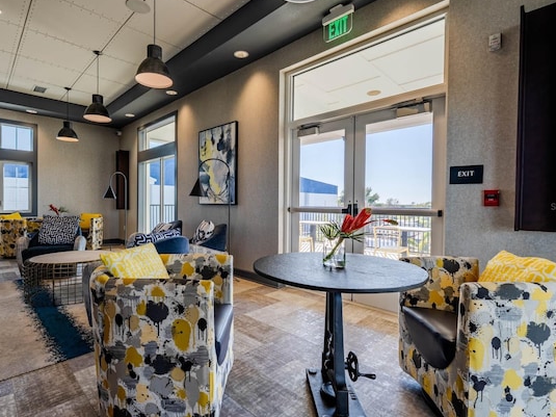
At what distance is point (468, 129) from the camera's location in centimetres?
272

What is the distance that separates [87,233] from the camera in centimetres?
584

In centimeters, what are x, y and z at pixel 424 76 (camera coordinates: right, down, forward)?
(147, -134, 320)

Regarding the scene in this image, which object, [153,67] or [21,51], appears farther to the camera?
[21,51]

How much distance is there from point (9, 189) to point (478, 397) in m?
8.95

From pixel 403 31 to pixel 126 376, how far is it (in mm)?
3714

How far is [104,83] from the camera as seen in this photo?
5.82 meters

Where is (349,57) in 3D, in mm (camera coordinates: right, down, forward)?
(843, -1797, 3711)

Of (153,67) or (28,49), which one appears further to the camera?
(28,49)

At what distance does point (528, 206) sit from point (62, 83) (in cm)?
738

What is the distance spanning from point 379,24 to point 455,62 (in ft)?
2.98

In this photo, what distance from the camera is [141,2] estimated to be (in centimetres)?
342

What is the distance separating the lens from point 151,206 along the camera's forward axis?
746cm

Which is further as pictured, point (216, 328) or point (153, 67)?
point (153, 67)

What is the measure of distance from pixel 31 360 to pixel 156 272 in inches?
53.6

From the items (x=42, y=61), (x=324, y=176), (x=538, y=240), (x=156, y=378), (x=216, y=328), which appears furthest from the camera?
(x=42, y=61)

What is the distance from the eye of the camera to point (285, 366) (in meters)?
2.21

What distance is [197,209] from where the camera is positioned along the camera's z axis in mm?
5617

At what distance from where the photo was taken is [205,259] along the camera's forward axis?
209cm

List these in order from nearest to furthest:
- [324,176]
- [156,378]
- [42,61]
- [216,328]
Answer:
[156,378]
[216,328]
[324,176]
[42,61]

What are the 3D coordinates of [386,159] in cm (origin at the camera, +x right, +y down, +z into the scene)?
(116, -53, 342)

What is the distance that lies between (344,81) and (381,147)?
1.06 meters

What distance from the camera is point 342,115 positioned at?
3.68 meters
